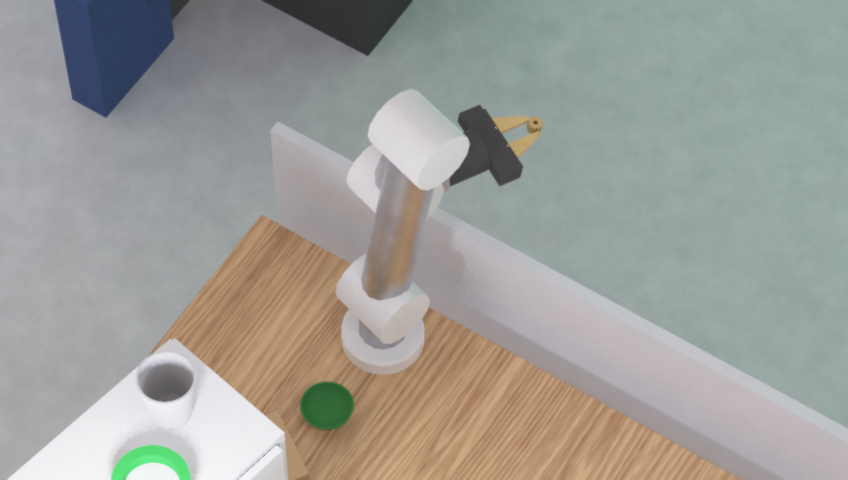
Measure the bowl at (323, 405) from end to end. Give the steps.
Actual size: about 8.0 cm
Endpoints: (300, 405), (353, 405)
Size in pixels = 353 - 300 = 53 px
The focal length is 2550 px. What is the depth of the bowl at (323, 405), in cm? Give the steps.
Depth = focal length * actual size / size in pixels = 2550 * 8.0 / 53 = 384.9 cm
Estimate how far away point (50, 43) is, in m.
5.314
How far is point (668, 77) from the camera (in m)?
5.282
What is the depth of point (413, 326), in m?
3.814
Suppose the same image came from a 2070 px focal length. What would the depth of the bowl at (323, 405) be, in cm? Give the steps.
Depth = focal length * actual size / size in pixels = 2070 * 8.0 / 53 = 312.5 cm
